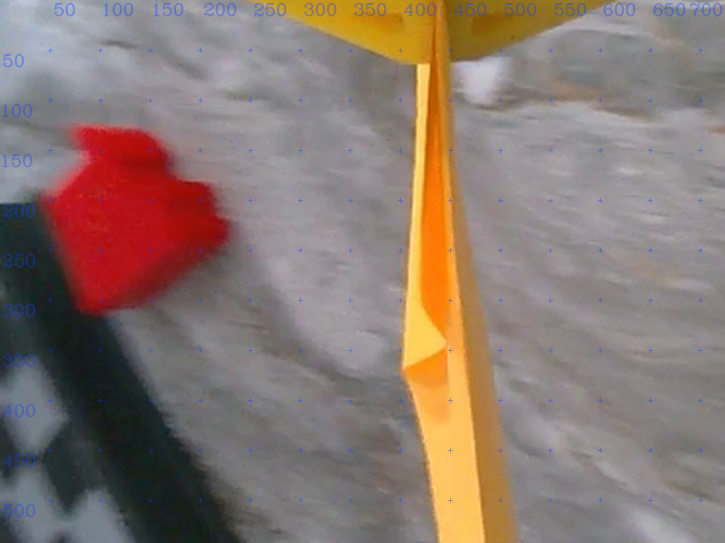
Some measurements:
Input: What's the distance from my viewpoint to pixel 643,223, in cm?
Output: It's 24.5 cm away.
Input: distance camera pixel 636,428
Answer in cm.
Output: The depth is 25.2 cm.
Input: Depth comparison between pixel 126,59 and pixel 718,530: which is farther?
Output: Pixel 126,59 is farther.
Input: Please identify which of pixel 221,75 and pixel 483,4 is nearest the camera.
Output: pixel 483,4
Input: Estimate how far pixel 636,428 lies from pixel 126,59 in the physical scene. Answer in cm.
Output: That's roughly 30.6 cm.
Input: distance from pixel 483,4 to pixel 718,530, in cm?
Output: approx 22.2 cm
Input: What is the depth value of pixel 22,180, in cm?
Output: Roughly 47.4 cm.
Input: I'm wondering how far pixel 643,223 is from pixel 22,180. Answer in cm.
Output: Around 37.1 cm.
